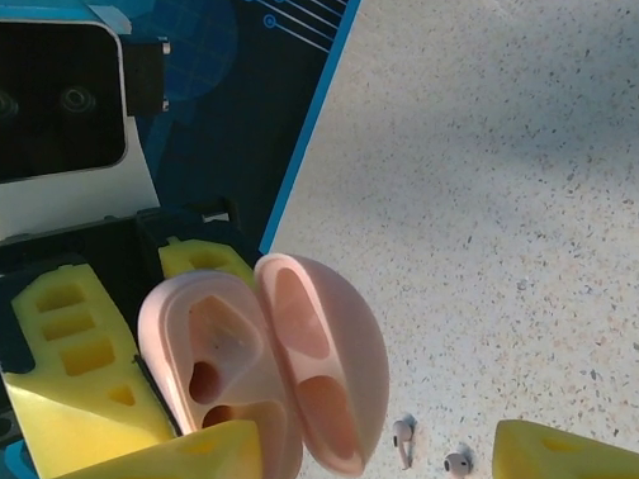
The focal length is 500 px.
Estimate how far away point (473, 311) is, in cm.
33.8
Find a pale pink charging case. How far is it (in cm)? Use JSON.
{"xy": [285, 356], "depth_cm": 10.8}
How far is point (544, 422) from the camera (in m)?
0.27
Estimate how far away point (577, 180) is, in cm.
29.4
